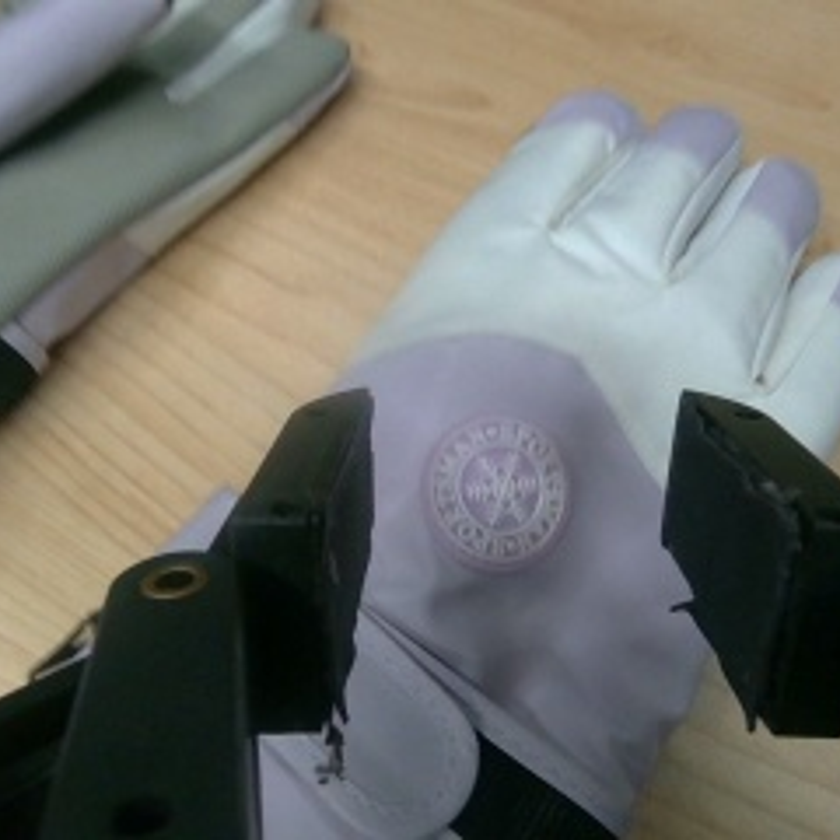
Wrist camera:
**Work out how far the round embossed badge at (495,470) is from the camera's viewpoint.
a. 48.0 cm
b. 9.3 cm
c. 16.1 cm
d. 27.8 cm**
c

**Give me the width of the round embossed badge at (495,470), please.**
2.9 cm.

